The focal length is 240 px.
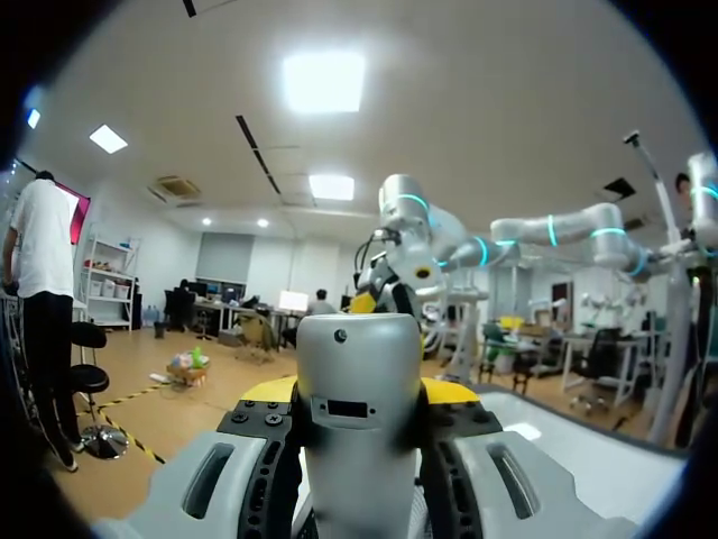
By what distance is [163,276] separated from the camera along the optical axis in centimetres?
374.9

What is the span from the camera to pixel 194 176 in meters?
2.645

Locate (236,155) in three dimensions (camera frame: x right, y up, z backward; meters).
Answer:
(-1.572, 1.497, -2.320)

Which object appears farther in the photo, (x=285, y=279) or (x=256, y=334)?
(x=285, y=279)

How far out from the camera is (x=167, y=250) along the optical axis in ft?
12.610

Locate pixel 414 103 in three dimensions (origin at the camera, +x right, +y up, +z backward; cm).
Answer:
(41.8, 146.3, -157.7)

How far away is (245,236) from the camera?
4.785 meters

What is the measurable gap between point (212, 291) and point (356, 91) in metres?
4.864

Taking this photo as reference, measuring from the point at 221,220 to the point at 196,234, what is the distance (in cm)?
123.6

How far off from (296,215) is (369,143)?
2237 millimetres

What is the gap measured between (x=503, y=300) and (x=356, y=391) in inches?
198.98

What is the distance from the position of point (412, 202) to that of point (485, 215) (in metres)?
3.598

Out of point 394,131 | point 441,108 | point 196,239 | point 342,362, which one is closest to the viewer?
point 342,362

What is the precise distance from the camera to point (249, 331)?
126.78 inches

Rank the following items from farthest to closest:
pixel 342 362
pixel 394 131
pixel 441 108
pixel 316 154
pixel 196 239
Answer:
pixel 196 239 → pixel 316 154 → pixel 394 131 → pixel 441 108 → pixel 342 362

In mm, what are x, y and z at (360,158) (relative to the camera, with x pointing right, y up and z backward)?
(-47, 1365, -2490)

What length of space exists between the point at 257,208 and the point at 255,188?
2.162ft

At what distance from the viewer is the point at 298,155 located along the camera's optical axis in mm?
2432

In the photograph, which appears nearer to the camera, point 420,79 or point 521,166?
point 420,79

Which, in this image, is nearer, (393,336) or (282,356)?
(393,336)

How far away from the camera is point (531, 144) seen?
165.0 centimetres

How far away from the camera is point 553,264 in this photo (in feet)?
13.610

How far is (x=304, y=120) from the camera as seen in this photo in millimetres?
1853
